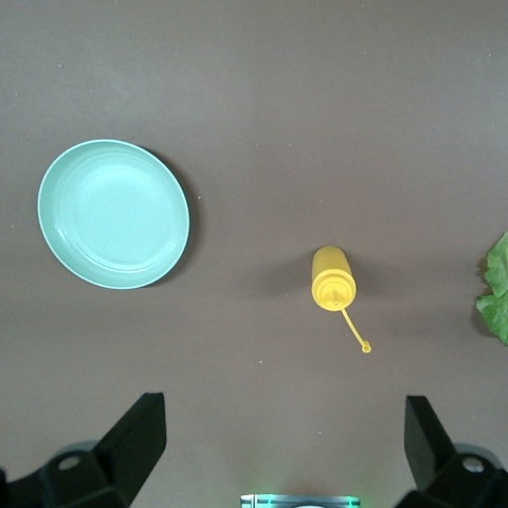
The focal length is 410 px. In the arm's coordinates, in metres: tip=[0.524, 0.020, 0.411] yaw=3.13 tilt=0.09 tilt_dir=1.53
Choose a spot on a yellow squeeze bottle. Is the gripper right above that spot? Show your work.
Yellow squeeze bottle: pixel (332, 288)
Going straight down, the gripper lands at: (306, 237)
Offset right in the image: about 0.030 m
Offset up in the image: about -0.030 m
Image right, in the arm's axes = (cos(yaw), sin(yaw)) = (cos(3.13), sin(3.13)) = (-1.000, 0.012)
Image up, in the arm's axes = (-sin(yaw), cos(yaw)) = (-0.012, -1.000)
Move = offset right * image right + offset up * image up = 0.030 * (-1.000, 0.012) + (-0.030) * (-0.012, -1.000) = (-0.030, 0.030) m
Goal = tip + move = (0.524, 0.020) + (-0.030, 0.030) = (0.494, 0.050) m
Length of the move = sqrt((-0.030)^2 + 0.030^2) = 0.042 m
Lined up (within 0.02 m)? 0.042 >= 0.02, so no
